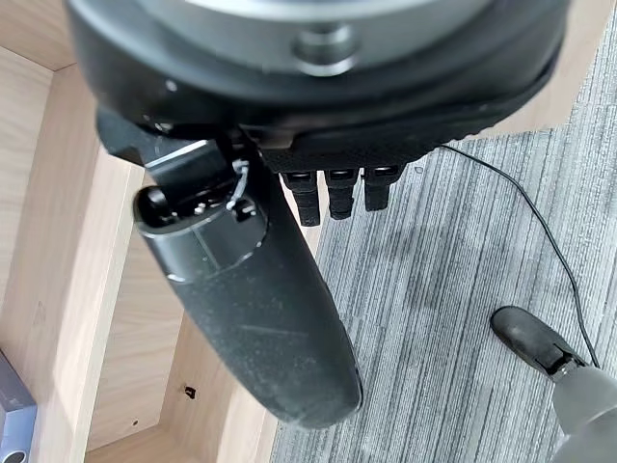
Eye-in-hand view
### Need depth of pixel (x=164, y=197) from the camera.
Looks like 69 millimeters.

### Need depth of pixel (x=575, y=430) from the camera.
Looks like 280 millimeters.

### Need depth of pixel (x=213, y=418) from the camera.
Looks like 700 millimeters.

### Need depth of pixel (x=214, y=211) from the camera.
Looks like 62 millimeters.

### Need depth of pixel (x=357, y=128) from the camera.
Looks like 59 millimeters.

